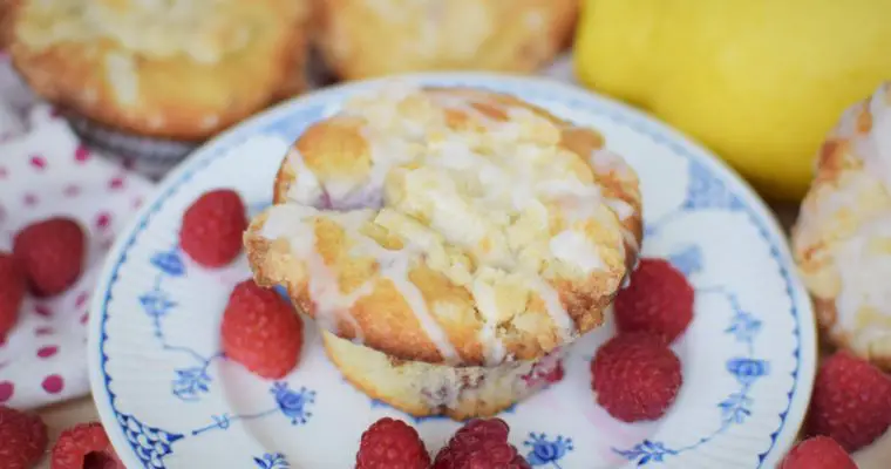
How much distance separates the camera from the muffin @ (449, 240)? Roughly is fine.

290 millimetres.

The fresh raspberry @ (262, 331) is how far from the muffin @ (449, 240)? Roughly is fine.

49 millimetres.

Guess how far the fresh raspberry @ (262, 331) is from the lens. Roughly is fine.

304 millimetres.

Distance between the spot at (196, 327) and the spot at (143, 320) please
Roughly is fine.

12 millimetres.

